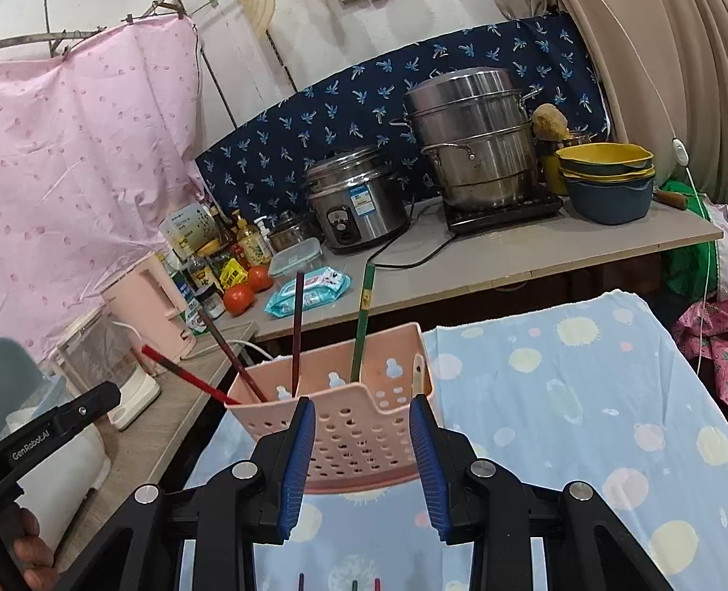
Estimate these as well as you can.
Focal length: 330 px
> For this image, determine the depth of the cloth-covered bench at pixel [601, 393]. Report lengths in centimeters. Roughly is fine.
29
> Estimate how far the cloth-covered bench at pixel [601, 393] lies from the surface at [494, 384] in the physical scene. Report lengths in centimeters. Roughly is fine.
13
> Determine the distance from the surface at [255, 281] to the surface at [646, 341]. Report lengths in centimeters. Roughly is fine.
90
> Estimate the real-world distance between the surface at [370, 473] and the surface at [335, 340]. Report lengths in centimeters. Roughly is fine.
38
